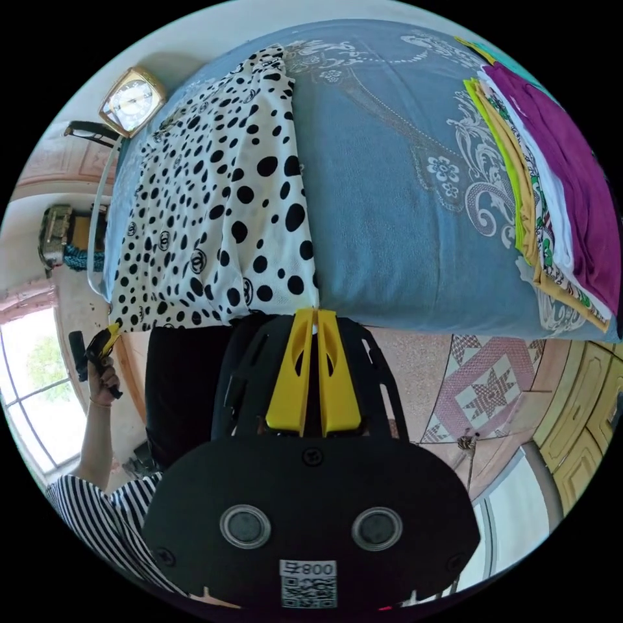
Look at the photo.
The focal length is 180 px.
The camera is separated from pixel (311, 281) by 19.2 cm.
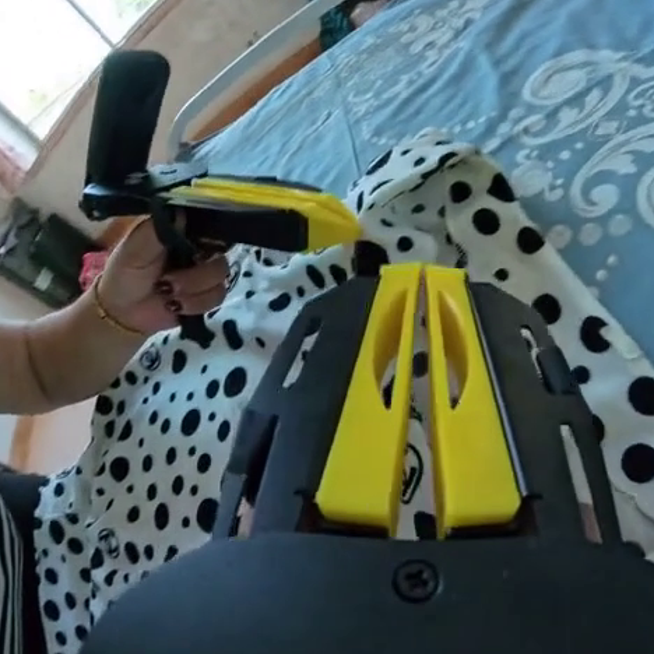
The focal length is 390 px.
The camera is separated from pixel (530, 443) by 6.5 cm.
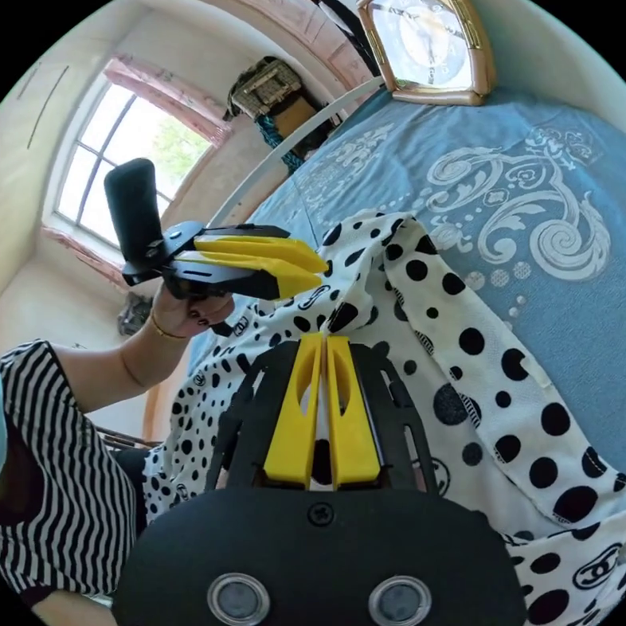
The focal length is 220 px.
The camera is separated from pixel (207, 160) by 233.1 cm.
